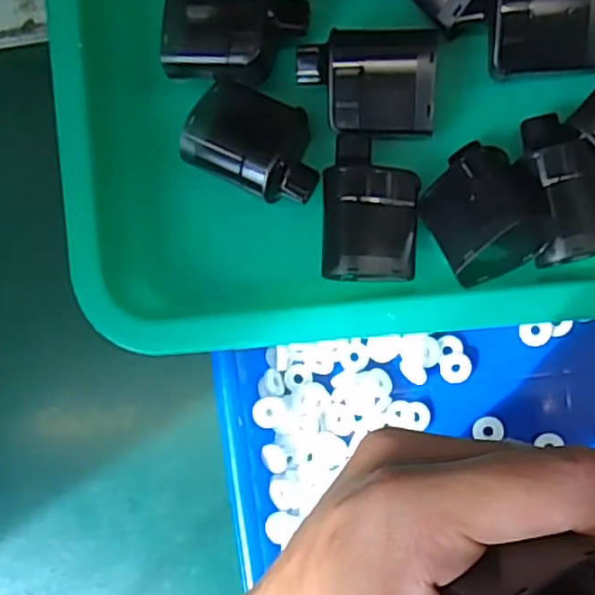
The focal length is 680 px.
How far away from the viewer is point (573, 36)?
0.895ft

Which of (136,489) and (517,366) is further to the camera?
(136,489)

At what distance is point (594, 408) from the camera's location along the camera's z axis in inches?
11.54

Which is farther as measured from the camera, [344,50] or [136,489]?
[136,489]

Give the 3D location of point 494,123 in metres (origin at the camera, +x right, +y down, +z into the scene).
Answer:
(0.080, -0.067, 0.288)

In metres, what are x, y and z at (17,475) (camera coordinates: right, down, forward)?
(-0.145, 0.095, 0.351)

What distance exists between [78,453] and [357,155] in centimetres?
20.2

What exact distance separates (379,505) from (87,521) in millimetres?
242

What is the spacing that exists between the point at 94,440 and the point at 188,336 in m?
0.095

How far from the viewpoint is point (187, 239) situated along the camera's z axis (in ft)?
0.997

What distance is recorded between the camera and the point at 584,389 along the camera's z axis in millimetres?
296

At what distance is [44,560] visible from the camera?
0.341 metres

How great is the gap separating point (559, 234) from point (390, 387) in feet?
0.322

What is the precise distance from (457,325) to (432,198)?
0.062m

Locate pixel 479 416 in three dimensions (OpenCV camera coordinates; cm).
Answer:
(8.4, 5.6, 30.1)

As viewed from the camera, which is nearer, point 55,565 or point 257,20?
point 257,20

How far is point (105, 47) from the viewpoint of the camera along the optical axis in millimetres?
306

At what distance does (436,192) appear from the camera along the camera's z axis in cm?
27.7

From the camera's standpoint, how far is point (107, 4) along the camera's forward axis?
311 millimetres

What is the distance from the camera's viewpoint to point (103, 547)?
0.335m

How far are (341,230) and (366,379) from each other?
72mm
